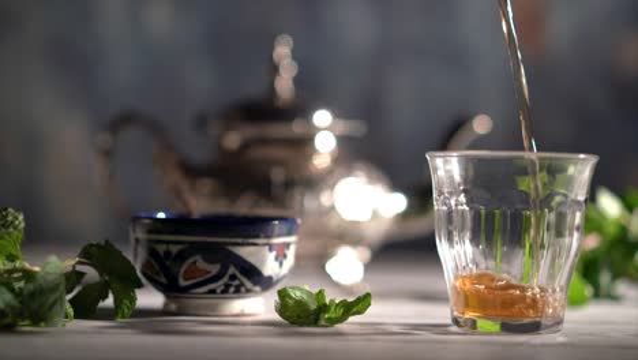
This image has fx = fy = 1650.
- What's the camera depth reading for the drinking glass at pixel (509, 235) (cm)? Digits only.
= 80.9
- How far away from the viewer does the silver teapot sit (cm)? Digits only.
= 110.3
- Need depth of the glass rim at pixel (513, 154) from the camera. Report lengths in cm. Digits only.
= 79.5
- Which of the blue and white bowl at pixel (213, 259) and the teapot lid at pixel (277, 109) is at the front, depth-wise?
= blue and white bowl
